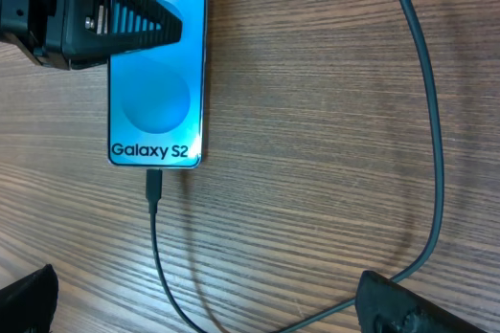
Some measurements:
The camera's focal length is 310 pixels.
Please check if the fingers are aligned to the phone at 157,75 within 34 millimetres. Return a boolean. False
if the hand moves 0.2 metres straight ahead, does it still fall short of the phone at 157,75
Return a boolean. False
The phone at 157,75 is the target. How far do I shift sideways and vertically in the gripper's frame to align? Left: 35 millimetres, up: 43 millimetres
